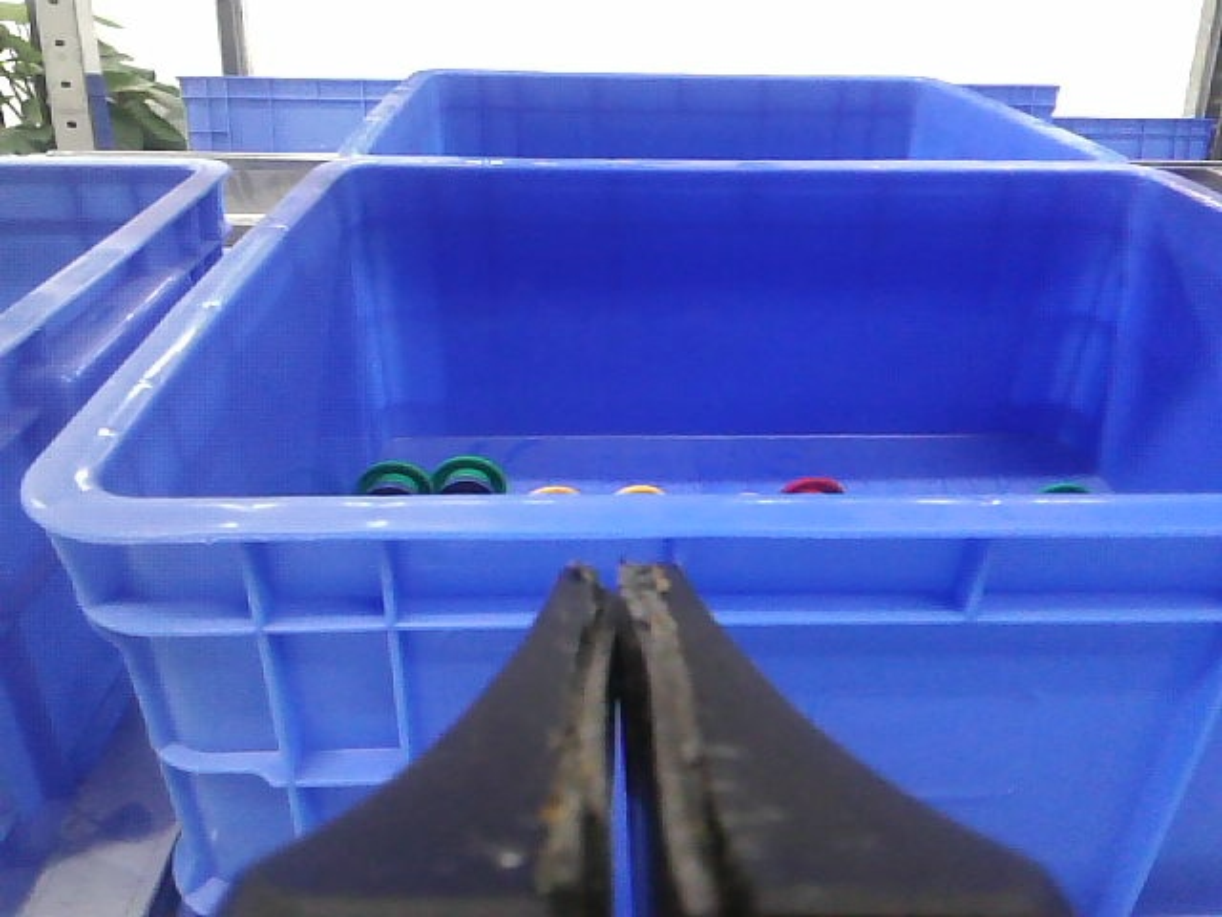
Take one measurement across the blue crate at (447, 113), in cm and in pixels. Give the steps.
Actual size ≈ 42.1 cm
Edge pixels: (373, 112), (1042, 123)
Size in the image = √((1042 − 373)² + (123 − 112)²) = 669 px
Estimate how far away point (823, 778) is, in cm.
6.8
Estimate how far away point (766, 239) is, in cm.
48.3
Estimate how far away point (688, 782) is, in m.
0.068
